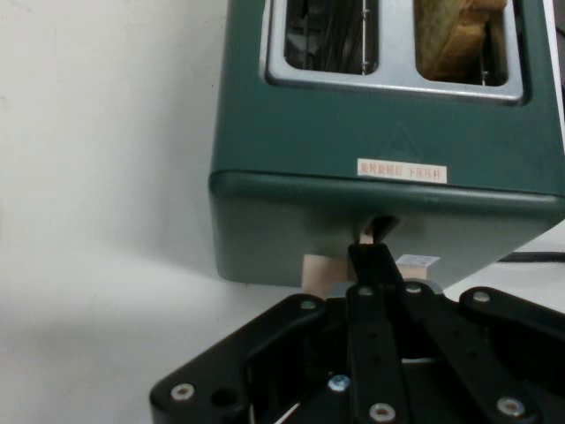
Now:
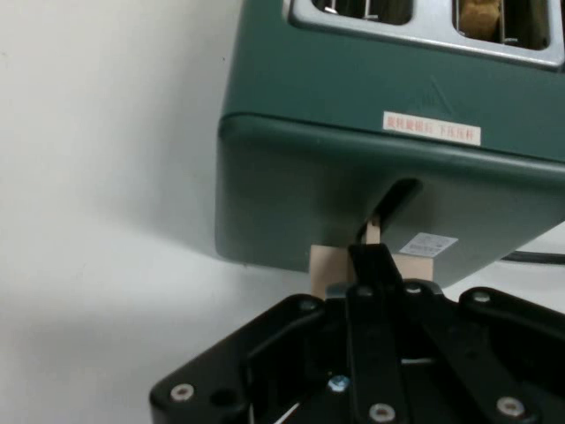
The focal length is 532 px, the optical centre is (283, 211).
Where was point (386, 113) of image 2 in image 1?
[359, 160]
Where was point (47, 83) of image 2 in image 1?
[45, 123]
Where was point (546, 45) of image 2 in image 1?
[505, 80]
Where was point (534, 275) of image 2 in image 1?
[521, 272]
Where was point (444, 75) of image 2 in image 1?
[411, 119]
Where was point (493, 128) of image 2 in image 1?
[458, 165]
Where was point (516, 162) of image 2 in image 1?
[481, 195]
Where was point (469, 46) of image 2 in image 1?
[432, 88]
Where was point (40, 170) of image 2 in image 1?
[46, 208]
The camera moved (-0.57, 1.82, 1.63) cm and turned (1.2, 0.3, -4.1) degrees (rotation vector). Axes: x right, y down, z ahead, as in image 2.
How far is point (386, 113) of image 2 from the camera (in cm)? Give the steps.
Match in image 1: (359, 160)
Lens distortion: small
With the camera's turn undone = (359, 160) rotated by (-1.2, -0.3, 4.1) degrees = (359, 177)
Parallax in y = 177 - 113 = 64 px
Pixels from centre = 177 - 211 = -34 px
Depth = (focal length * move down - pixels from centre * move ahead) / parallax = (532 * 1.82 - (-34) * 1.63) / 64 = (968.24 - (-55.42)) / 64 = 1023.66 / 64 = 16.0 cm
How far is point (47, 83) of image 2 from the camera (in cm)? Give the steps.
Match in image 1: (45, 123)
Lens distortion: small
With the camera's turn undone = (45, 123) rotated by (-1.2, -0.3, 4.1) degrees = (49, 117)
Parallax in y = 117 - 83 = 34 px
Pixels from centre = 117 - 211 = -94 px
Depth = (focal length * move down - pixels from centre * move ahead) / parallax = (532 * 1.82 - (-94) * 1.63) / 34 = (968.24 - (-153.22)) / 34 = 1121.46 / 34 = 33.0 cm
